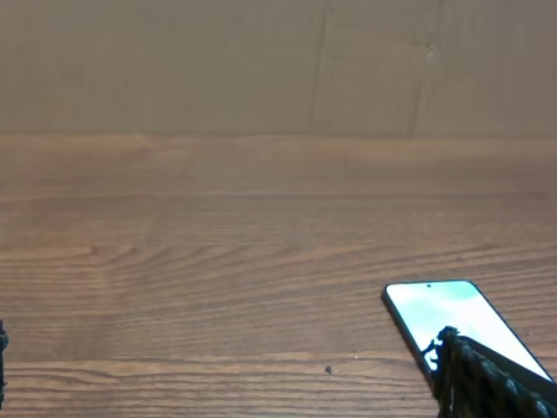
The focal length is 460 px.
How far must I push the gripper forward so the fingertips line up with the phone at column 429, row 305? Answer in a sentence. The along-axis distance from the fingertips to the phone at column 429, row 305 works out to 7.7 inches.
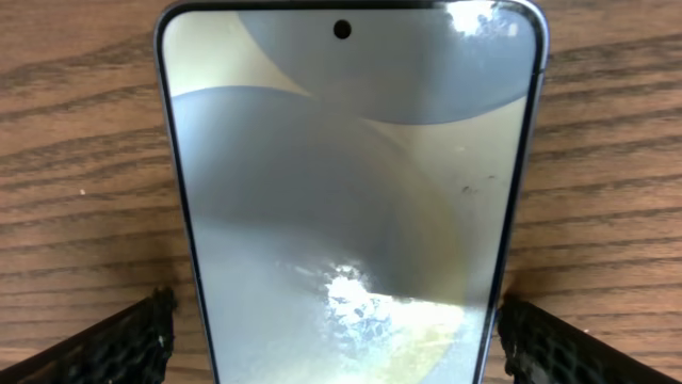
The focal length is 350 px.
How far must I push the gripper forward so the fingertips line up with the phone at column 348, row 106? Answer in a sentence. The along-axis distance from the fingertips to the phone at column 348, row 106 works out to 0.2 inches.
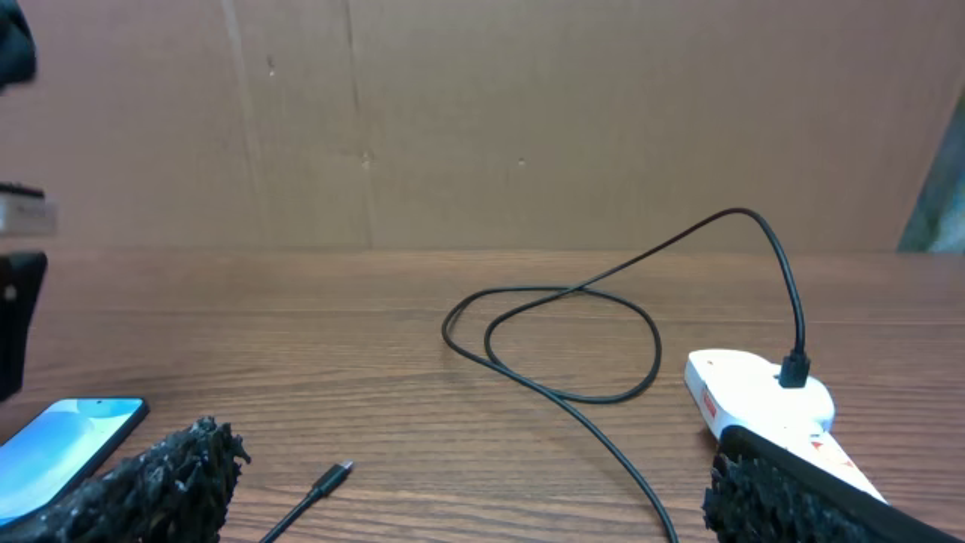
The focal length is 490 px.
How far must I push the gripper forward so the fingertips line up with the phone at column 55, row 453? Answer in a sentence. The along-axis distance from the fingertips to the phone at column 55, row 453 works out to 6.7 inches.
